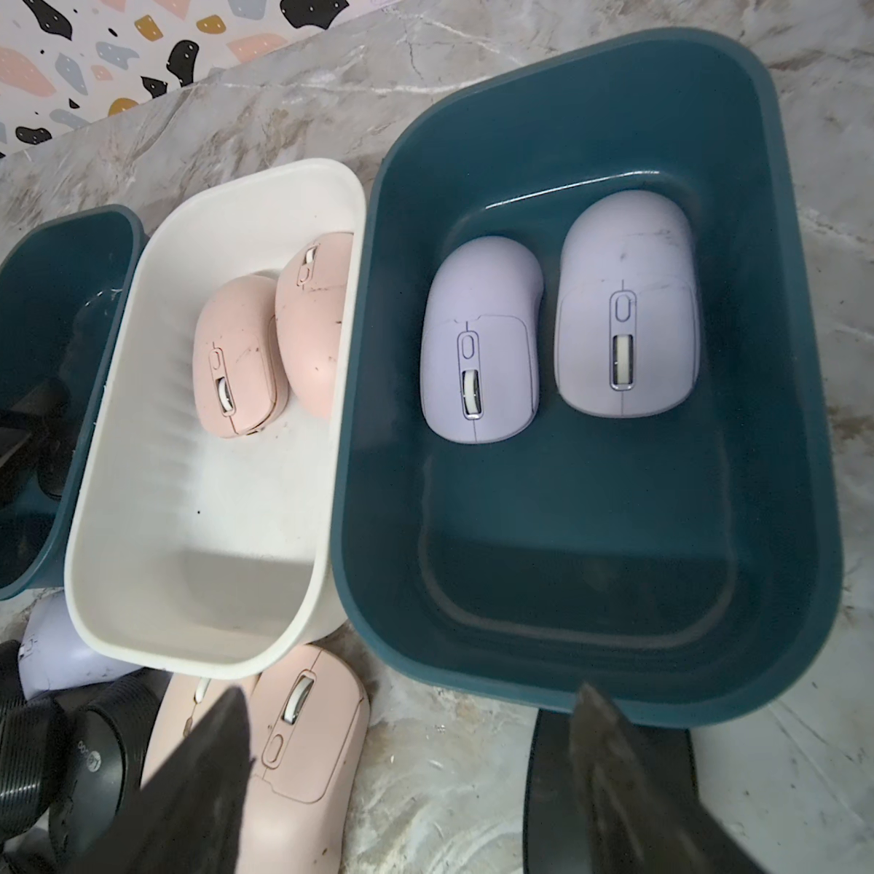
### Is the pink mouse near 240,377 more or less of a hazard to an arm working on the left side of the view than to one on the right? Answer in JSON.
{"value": "more"}

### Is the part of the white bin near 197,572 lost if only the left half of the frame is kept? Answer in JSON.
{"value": "no"}

